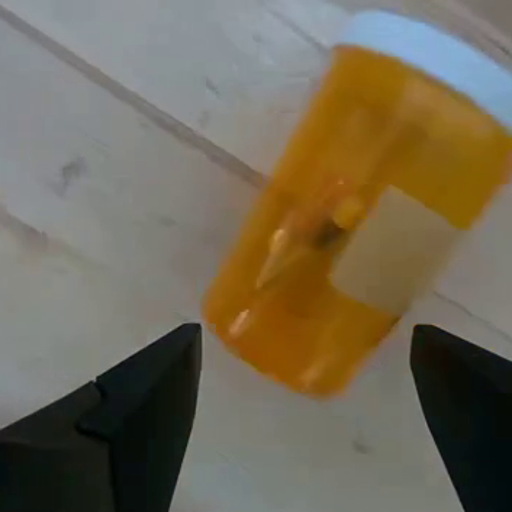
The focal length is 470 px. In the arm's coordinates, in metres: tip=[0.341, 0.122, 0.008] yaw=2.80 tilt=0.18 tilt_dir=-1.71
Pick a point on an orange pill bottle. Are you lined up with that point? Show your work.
Orange pill bottle: pixel (370, 202)
Going straight down, the gripper lands at: (308, 342)
Offset right in the image ≈ 0.012 m
Offset up in the image ≈ 0.033 m
Image right, in the arm's axes = (cos(yaw), sin(yaw)) = (cos(2.80), sin(2.80)) = (-0.942, 0.335)
Image up, in the arm's axes = (-sin(yaw), cos(yaw)) = (-0.335, -0.942)
Move = offset right × image right + offset up × image up = 0.012 × (-0.942, 0.335) + 0.033 × (-0.335, -0.942) = (-0.022, -0.027) m
Target = tip + move = (0.341, 0.122) + (-0.022, -0.027) = (0.319, 0.095) m
Distance to move = √((-0.022)² + (-0.027)²) = 0.035 m
Lined up (within 0.02 m)? 0.035 ≥ 0.02, so no
